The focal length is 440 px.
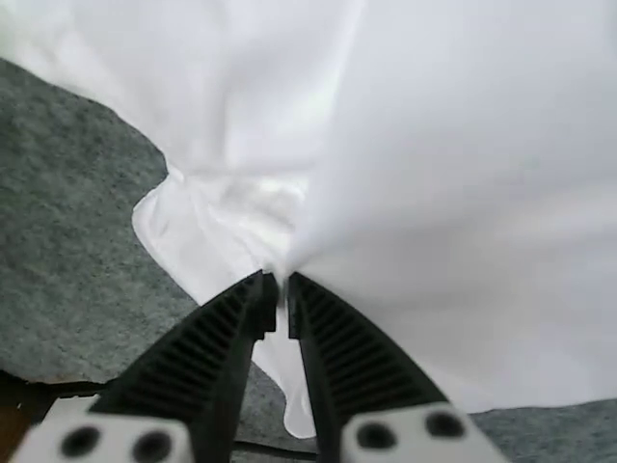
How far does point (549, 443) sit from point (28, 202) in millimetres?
253

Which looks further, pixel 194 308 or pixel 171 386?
pixel 194 308

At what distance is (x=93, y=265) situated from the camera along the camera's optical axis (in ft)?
0.58

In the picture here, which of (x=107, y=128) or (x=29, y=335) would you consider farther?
(x=29, y=335)

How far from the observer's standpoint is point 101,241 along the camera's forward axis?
166 mm

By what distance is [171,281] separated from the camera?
174mm

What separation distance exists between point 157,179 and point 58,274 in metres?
0.08

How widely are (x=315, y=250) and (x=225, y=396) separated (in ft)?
0.20

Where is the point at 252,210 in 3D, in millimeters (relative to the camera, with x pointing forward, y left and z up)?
(137, 16, 5)

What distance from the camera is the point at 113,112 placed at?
12.9 centimetres

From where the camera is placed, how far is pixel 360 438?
0.07m

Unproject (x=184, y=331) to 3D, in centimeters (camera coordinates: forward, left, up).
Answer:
(10.1, 2.7, -2.4)

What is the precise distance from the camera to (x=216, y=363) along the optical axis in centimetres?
9.3

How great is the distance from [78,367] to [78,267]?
81 mm

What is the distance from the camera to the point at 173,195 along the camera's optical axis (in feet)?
0.46

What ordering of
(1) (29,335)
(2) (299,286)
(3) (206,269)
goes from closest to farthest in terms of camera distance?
(2) (299,286), (3) (206,269), (1) (29,335)

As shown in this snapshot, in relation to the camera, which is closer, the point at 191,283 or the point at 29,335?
the point at 191,283

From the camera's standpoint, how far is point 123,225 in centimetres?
15.9

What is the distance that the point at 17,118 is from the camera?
13.7 centimetres

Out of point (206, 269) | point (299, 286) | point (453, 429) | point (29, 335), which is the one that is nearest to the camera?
point (453, 429)

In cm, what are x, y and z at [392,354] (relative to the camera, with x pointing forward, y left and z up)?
(9.5, -1.9, -2.8)
